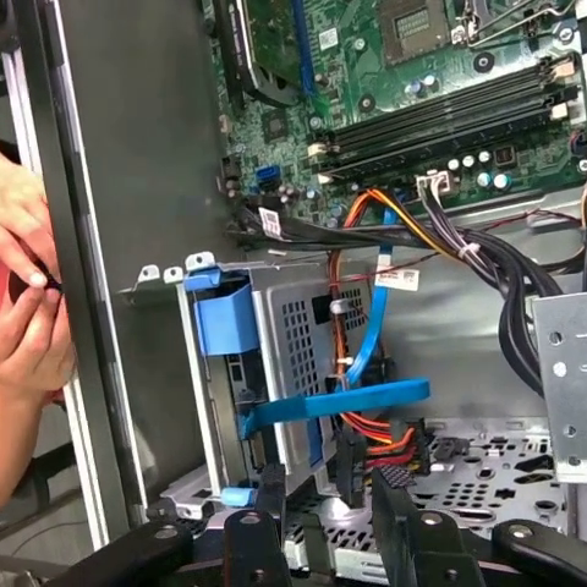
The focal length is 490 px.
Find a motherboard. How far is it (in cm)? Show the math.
Position in the image: (347, 97)
Edge pixels: (220, 113), (586, 113)
Size in the image = 586 − 220 = 366 px
True size ≈ 25.2 cm
Depth = focal length × true size / size in the image = 490 × 25.2 / 366 = 33.7 cm
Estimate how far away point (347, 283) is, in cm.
30.3
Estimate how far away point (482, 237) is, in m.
0.252
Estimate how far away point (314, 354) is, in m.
0.267
